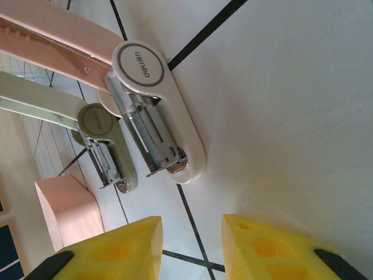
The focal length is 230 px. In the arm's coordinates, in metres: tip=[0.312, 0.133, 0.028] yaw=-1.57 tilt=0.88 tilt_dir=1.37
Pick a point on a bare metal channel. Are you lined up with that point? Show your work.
Bare metal channel: at (152, 137)
Going straight down, the gripper lands at: (221, 210)
Error right in the picture ≈ -0.024 m
Error up in the picture ≈ 0.033 m
Picture right, in the arm's axes = (cos(yaw), sin(yaw)) = (cos(-1.57), sin(-1.57)) = (0.001, -1.000)
Picture up, in the arm's axes = (-sin(yaw), cos(yaw)) = (1.000, 0.001)
Move = error right × picture right + error up × picture up = -0.024 × (0.001, -1.000) + 0.033 × (1.000, 0.001) = (0.033, 0.024) m
Goal = tip + move = (0.312, 0.133) + (0.033, 0.024) = (0.345, 0.157) m
Distance to move = √(0.033² + 0.024²) = 0.041 m
Lined up (within 0.02 m)? 0.041 ≥ 0.02, so no
